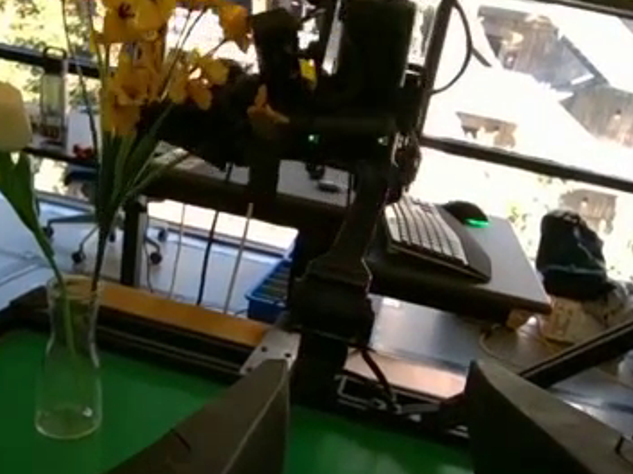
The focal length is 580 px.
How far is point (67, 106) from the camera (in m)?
1.913
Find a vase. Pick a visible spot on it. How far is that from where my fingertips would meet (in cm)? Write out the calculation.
Where the fingertips would meet: at (378, 389), depth ≈ 11.0 cm
Vase: at (70, 397), depth ≈ 51.1 cm
Forward = object depth - fingertip depth = 51.1 - 11.0 = 40.1 cm
Right of the fingertips ≈ -23.4 cm
Down from the fingertips ≈ 7.8 cm
Straight-line distance = √(forward² + right² + down²) = √(40.1² + (-23.4)² + 7.8²) = 47.1 cm
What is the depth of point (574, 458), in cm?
6.7
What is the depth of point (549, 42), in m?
2.979
